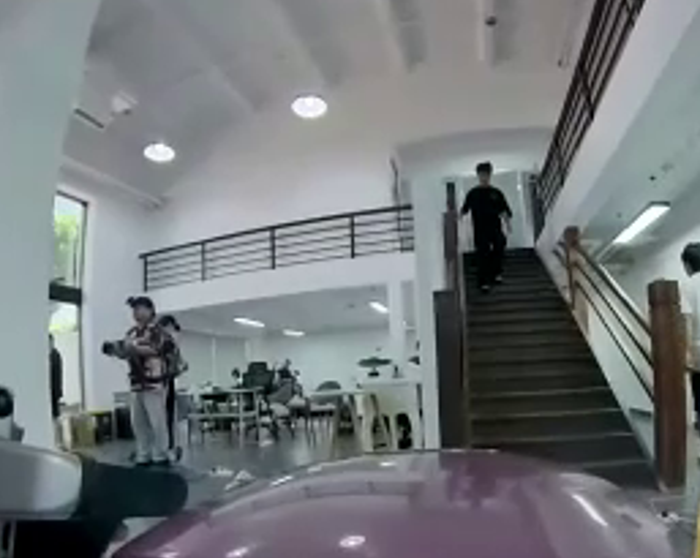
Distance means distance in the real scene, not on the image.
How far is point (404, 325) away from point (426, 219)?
390.3 cm

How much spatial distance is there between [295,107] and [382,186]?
78.66 inches

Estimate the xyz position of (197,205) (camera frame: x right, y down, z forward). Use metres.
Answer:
(-3.053, -1.532, 8.372)

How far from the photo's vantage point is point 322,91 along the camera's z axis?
7865 millimetres

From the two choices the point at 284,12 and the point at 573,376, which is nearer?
the point at 573,376

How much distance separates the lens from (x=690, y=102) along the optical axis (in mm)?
2238

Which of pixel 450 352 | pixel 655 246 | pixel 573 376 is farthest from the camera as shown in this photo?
pixel 655 246

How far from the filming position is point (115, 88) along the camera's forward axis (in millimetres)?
6755

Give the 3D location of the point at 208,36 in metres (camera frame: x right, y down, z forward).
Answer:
(-2.215, -3.799, 6.190)

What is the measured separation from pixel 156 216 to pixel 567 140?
7.735m

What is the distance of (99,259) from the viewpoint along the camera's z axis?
24.061 ft

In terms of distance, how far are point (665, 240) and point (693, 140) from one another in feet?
6.052

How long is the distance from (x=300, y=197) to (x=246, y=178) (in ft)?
4.068

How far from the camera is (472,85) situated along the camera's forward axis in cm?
715.0

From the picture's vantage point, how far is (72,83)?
1.223m

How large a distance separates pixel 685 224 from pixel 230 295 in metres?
7.041

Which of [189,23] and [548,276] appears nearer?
[548,276]

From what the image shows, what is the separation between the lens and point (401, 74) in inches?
296.67

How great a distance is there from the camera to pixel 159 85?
274.52 inches

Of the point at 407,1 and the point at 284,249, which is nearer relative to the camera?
the point at 407,1

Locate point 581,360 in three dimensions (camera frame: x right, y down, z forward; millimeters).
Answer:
(2022, 649, 3195)

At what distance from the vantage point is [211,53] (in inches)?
256.76

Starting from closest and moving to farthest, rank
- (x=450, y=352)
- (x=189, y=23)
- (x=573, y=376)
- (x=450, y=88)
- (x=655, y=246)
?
(x=450, y=352) < (x=573, y=376) < (x=655, y=246) < (x=189, y=23) < (x=450, y=88)
